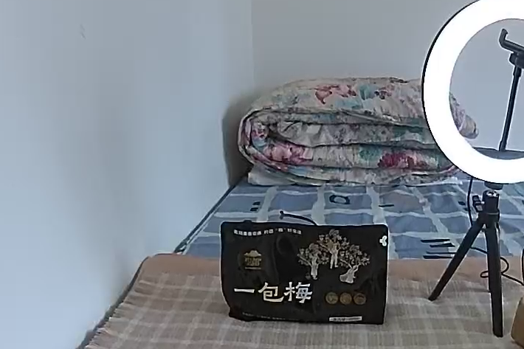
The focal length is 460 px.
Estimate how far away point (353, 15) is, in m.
1.660
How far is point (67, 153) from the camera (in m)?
0.561
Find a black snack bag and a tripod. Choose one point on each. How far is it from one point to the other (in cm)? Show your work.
Black snack bag: pixel (281, 271), depth ~ 64.1 cm
Tripod: pixel (485, 220), depth ~ 61.6 cm
Offset across the image ~ 30.1 cm
Depth offset = 64.1 - 61.6 = 2.5 cm
Straight-line distance = sqrt(offset across the image**2 + depth offset**2) = sqrt(30.1**2 + 2.5**2) = 30.2 cm
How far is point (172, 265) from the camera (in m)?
0.818
